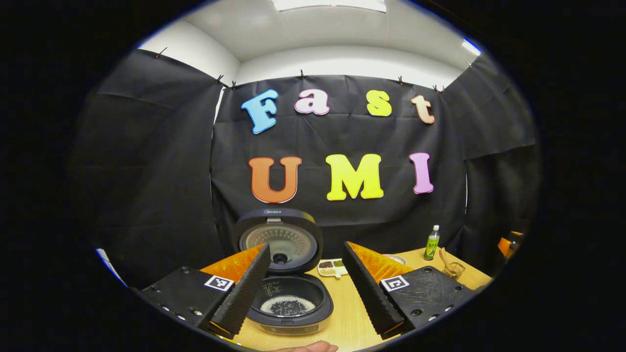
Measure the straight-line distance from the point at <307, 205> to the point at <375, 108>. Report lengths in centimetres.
They're about 81.5 cm apart.
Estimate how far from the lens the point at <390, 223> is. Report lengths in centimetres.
Roughly 83.1 cm from the viewpoint.
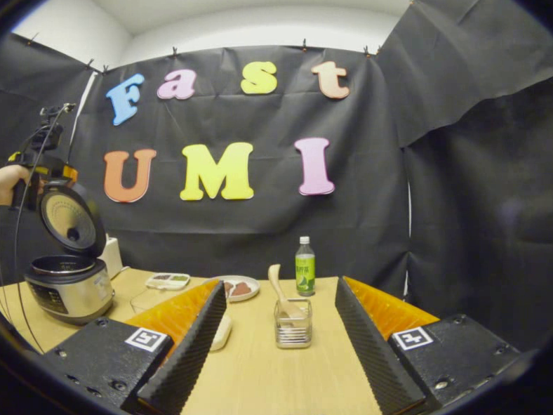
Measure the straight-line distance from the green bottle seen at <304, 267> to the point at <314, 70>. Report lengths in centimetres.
They're about 106.3 cm apart.
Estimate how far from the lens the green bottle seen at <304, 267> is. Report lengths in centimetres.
Roughly 65.2 cm from the viewpoint.
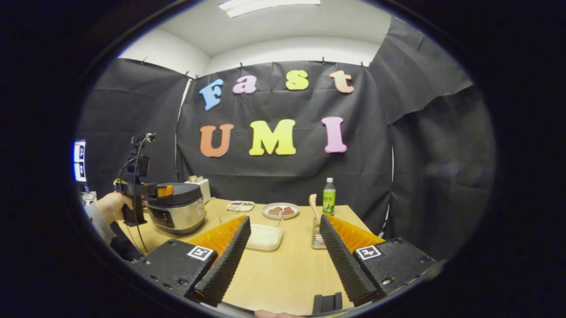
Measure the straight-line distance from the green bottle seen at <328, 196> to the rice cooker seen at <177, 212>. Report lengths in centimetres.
They're about 62.8 cm apart.
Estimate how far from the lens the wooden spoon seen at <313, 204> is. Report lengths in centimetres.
Roughly 45.1 cm from the viewpoint.
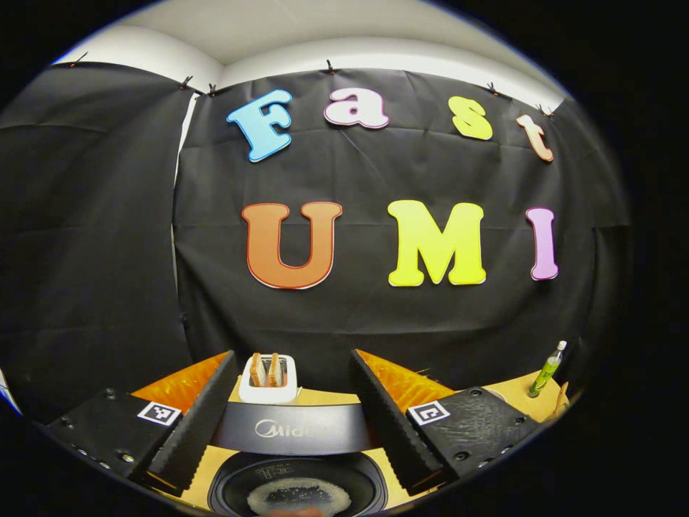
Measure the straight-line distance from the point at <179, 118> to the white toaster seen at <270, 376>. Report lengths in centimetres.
They're about 101.8 cm apart.
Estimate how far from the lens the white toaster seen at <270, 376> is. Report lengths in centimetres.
Roughly 40.1 cm from the viewpoint.
